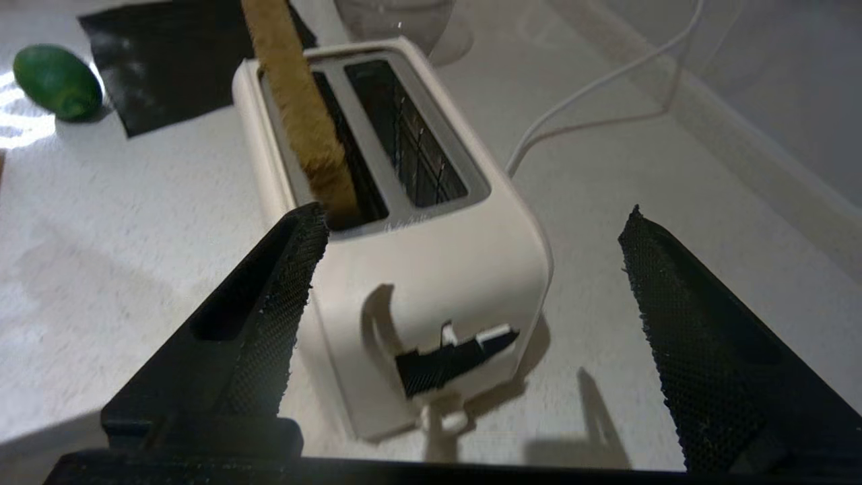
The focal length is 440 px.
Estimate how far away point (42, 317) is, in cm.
32.8
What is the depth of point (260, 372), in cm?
7.9
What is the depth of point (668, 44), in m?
0.534
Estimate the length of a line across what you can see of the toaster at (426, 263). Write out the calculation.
Real size: about 21.6 cm
Opposite edges: (422, 422), (431, 67)
Size in the image = sqrt((431 - 422)^2 + (422 - 67)^2) = 355 px
